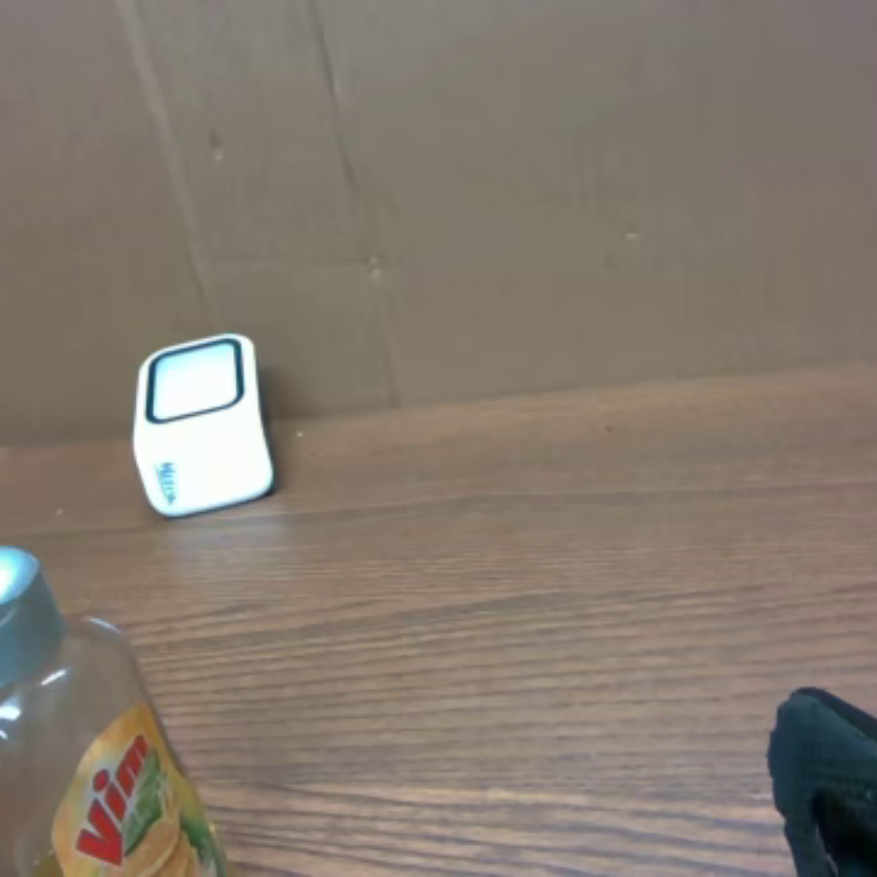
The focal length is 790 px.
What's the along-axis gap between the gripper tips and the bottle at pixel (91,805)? approx. 7.6 cm
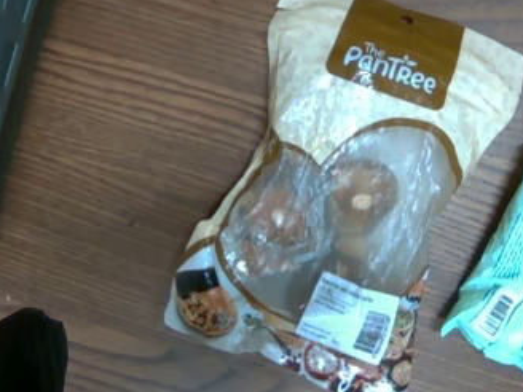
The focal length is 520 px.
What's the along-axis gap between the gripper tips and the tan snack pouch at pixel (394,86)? approx. 20.4 cm
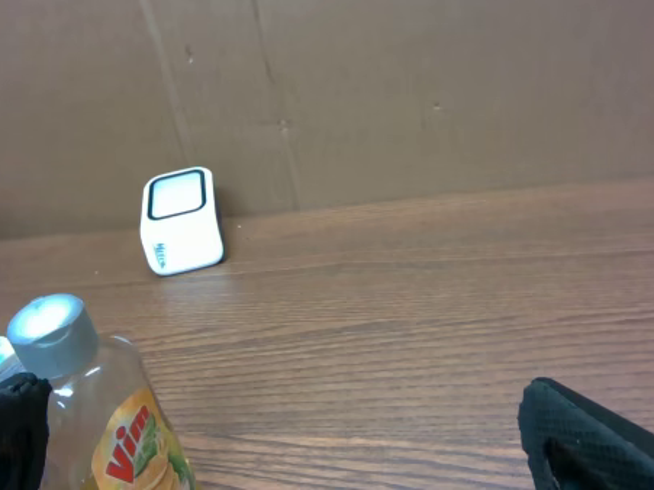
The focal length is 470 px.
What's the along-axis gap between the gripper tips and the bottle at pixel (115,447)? approx. 7.6 cm
